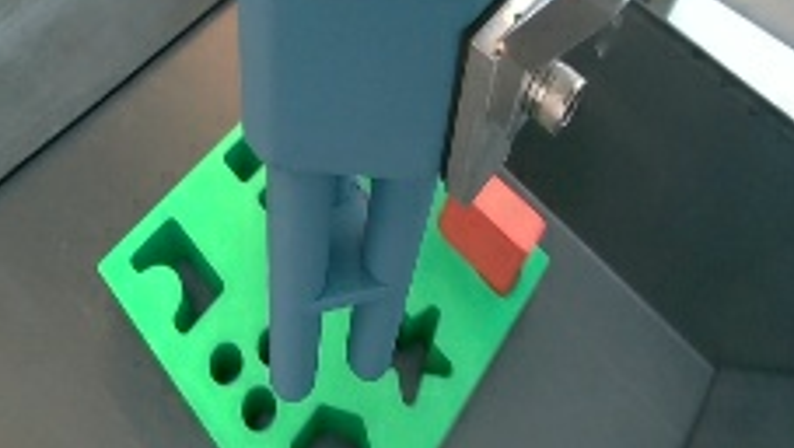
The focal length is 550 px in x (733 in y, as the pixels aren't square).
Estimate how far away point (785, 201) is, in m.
0.353
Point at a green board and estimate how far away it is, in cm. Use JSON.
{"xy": [211, 334], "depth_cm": 36.1}
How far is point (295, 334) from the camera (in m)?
0.187
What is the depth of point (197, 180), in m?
0.411
